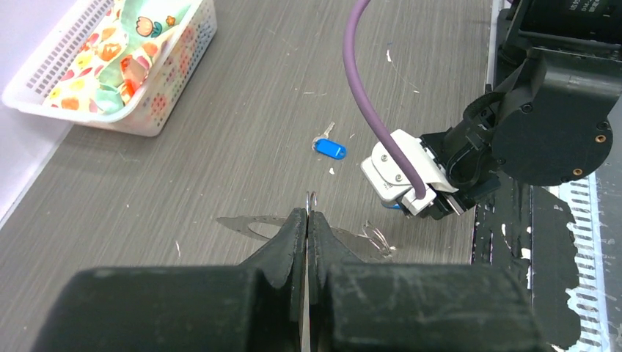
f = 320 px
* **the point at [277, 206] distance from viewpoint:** 44.5 cm.
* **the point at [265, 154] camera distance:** 48.9 cm.
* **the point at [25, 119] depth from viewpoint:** 55.1 cm.
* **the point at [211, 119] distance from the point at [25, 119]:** 33.2 cm.
